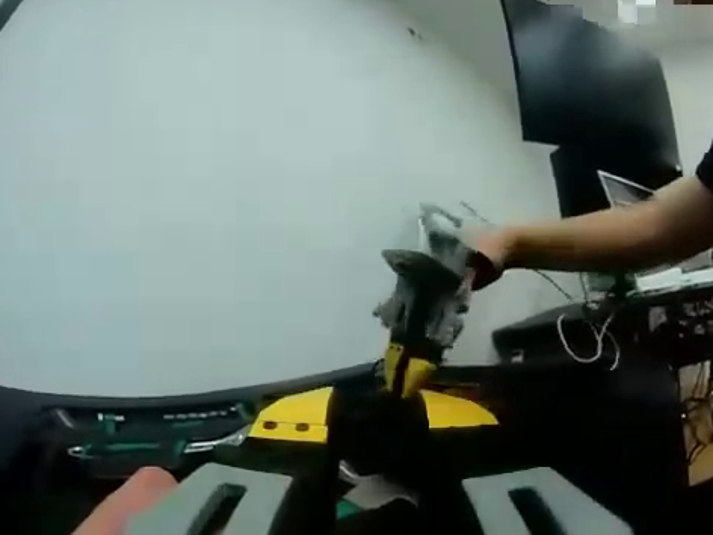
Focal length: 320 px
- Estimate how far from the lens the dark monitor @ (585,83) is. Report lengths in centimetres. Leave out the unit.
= 48.9
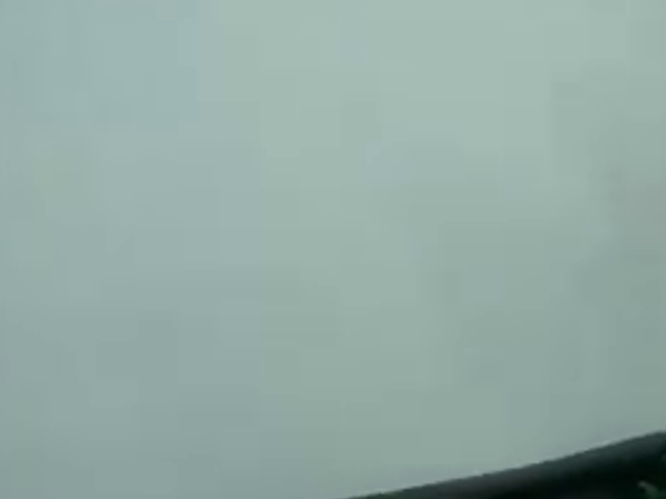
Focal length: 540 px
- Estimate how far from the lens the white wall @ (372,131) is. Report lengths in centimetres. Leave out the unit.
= 69.6
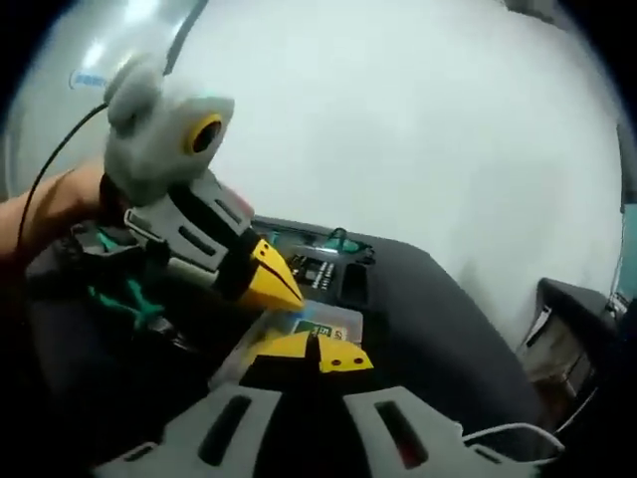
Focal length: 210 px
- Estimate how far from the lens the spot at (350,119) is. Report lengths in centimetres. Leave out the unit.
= 56.1
